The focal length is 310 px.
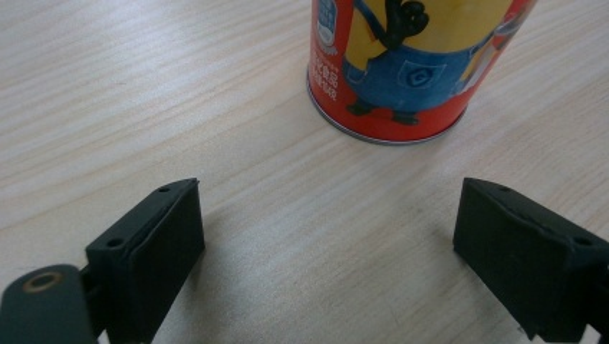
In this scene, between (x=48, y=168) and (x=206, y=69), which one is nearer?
(x=48, y=168)

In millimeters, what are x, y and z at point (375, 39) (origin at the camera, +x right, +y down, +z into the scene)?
(20, -36, 84)

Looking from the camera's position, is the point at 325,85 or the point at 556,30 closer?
the point at 325,85

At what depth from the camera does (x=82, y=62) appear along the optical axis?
5.50 inches

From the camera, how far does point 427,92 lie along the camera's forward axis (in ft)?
0.31

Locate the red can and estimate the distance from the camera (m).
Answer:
[412, 68], 0.087 m

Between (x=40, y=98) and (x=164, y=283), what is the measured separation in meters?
0.11

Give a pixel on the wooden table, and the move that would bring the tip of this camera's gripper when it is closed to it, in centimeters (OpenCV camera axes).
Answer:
[144, 92], offset (-7.8, -4.0, 1.9)

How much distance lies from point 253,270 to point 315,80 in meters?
0.07

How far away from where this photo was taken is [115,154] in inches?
4.60

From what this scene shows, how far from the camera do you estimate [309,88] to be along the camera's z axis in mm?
131

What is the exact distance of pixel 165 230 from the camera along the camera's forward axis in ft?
0.22

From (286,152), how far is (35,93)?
0.363 feet

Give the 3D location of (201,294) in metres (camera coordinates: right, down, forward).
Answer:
(-0.031, 0.037, 0.094)

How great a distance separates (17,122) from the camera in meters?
0.12

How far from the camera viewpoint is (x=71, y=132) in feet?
0.40

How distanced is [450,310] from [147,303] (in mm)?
83

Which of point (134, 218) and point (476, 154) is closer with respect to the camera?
point (134, 218)

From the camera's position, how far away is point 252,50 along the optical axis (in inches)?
5.74
